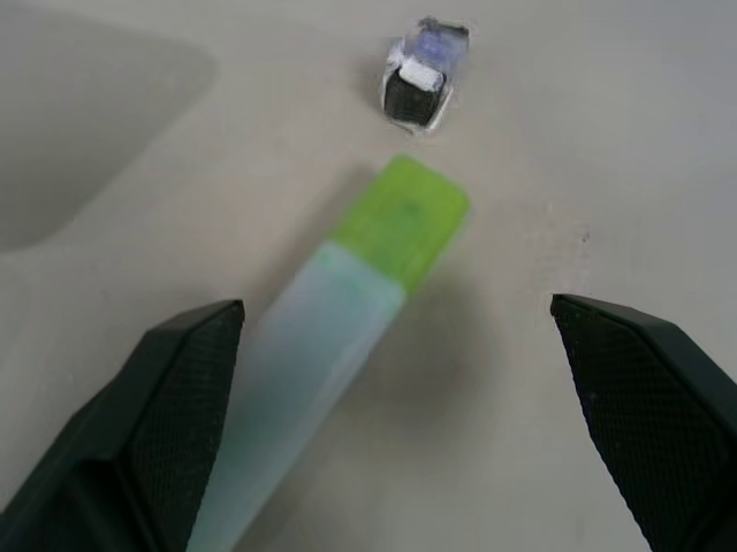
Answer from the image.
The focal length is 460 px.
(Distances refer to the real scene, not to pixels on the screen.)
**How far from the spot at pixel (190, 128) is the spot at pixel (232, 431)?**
10 centimetres.

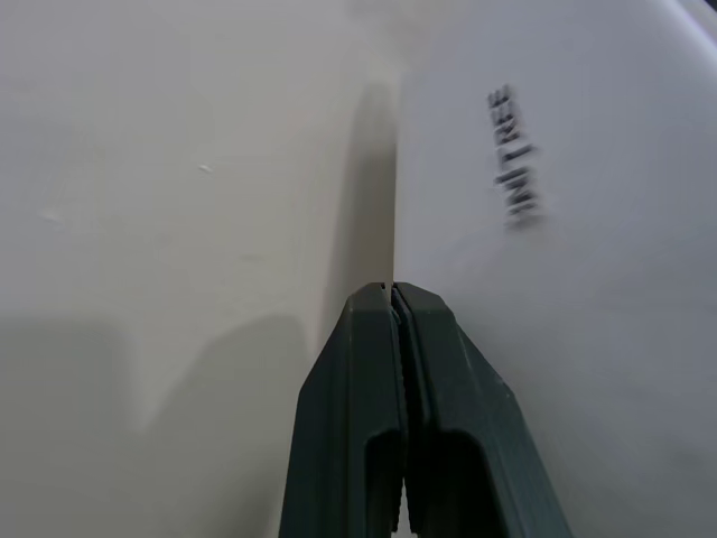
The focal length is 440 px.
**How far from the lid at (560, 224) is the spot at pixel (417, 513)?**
6 centimetres.

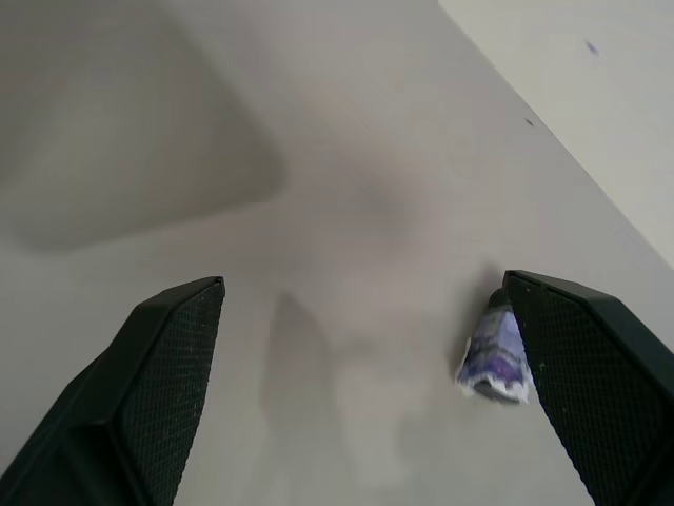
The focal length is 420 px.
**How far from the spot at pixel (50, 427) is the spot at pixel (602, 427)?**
8 centimetres.

